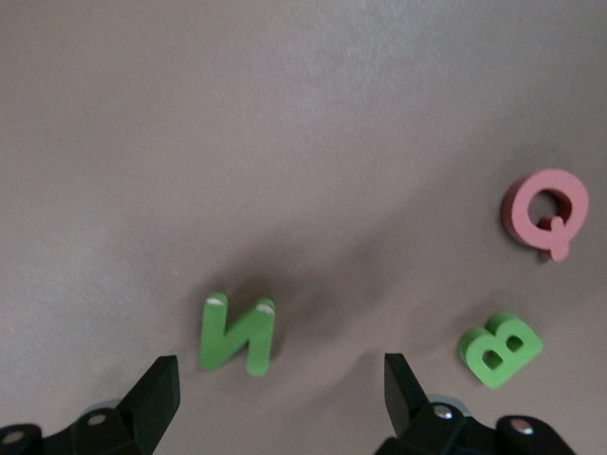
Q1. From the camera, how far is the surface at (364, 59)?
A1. 5.8 in

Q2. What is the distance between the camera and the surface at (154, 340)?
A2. 6.4 in

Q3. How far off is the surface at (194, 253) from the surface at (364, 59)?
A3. 4.2 in

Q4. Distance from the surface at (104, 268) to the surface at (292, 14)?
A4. 5.1 in

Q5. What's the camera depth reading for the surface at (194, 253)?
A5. 6.2 in

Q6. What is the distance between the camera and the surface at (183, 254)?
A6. 6.2 in

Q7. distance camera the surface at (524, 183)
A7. 5.9 in

